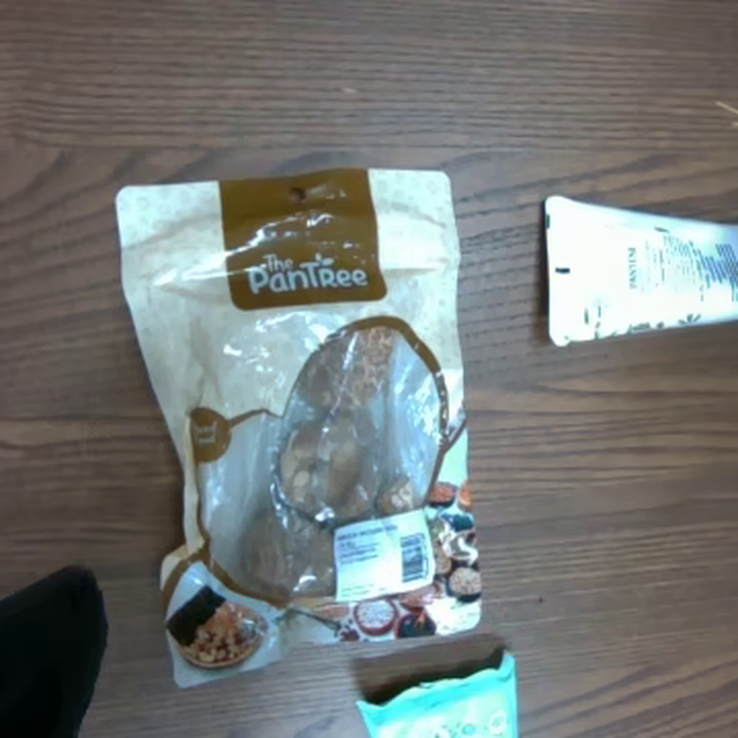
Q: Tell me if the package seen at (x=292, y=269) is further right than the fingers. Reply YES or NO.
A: NO.
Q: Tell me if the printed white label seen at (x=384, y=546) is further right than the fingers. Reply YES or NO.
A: NO.
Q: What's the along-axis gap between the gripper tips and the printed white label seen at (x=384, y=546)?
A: 175 millimeters.
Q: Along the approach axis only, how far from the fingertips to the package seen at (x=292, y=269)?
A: 215 millimeters.
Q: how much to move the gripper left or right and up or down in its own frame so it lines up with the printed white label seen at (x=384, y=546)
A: 28 millimeters left and 141 millimeters down.
